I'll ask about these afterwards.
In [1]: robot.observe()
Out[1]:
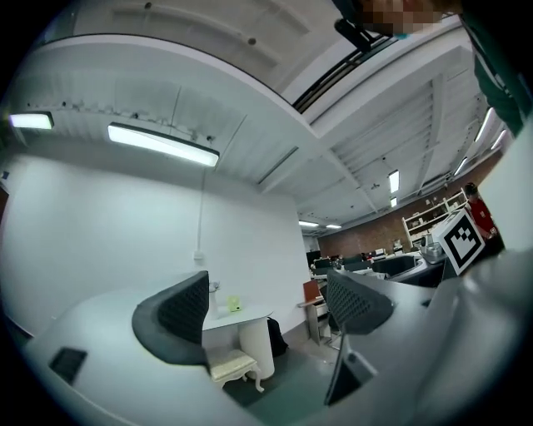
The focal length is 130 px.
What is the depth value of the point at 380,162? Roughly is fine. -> The point at 380,162 sits about 2.0 metres away.
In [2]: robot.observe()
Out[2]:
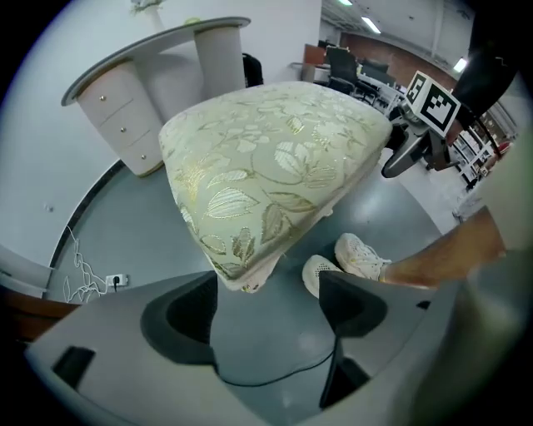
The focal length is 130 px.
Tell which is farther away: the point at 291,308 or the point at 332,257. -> That's the point at 332,257.
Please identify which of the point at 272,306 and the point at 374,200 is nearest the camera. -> the point at 272,306
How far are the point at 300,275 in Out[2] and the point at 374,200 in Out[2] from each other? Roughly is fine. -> That's roughly 0.6 metres.
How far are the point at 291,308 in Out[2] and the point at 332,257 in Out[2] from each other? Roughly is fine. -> It's about 0.3 metres.
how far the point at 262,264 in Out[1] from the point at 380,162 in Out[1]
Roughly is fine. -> It comes to 2.9 metres.
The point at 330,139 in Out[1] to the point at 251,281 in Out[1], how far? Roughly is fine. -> Roughly 2.0 metres.
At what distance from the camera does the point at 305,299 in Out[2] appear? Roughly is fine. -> Around 0.4 metres.
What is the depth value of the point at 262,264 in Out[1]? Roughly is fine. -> 1.7 metres or so.
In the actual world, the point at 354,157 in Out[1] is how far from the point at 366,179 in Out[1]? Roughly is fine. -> The distance is about 1.1 metres.
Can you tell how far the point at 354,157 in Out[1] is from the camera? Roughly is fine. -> About 1.9 metres from the camera.
